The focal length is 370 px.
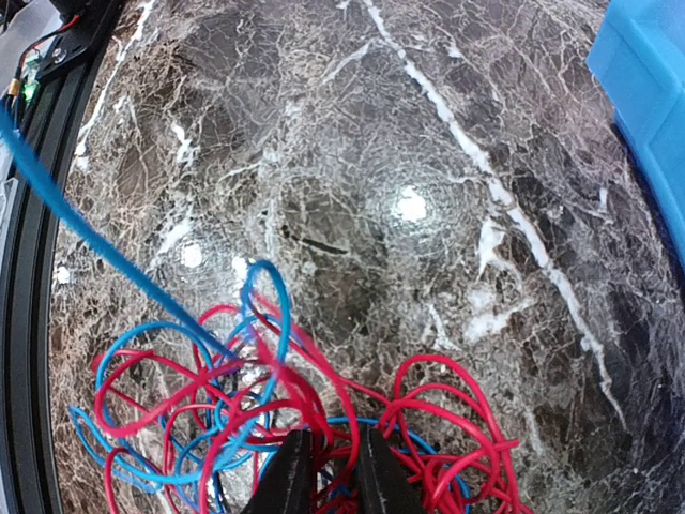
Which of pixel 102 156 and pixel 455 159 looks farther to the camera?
pixel 102 156

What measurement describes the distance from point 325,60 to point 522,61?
9.6 cm

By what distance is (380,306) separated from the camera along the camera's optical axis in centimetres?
12.1

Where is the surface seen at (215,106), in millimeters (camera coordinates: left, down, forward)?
(57, -73, 162)

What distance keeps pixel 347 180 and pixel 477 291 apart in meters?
0.063

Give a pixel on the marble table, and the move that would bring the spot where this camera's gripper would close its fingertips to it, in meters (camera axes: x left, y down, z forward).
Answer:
[428, 161], offset (-0.036, -0.089, 0.040)

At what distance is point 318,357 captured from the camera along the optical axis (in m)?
0.118

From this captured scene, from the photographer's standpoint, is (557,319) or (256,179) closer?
(557,319)

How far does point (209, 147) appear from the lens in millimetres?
154

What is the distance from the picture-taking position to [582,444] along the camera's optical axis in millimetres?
94

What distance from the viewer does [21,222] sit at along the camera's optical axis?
0.560 ft

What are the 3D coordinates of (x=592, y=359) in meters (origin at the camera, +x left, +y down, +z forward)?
(-0.090, 0.035, 0.102)

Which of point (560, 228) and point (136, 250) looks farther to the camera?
point (136, 250)

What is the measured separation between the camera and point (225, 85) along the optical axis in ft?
0.544

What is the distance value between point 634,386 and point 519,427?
4.8 centimetres

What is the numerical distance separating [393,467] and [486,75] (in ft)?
0.515

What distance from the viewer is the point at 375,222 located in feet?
0.427

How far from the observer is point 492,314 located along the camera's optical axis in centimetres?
11.4
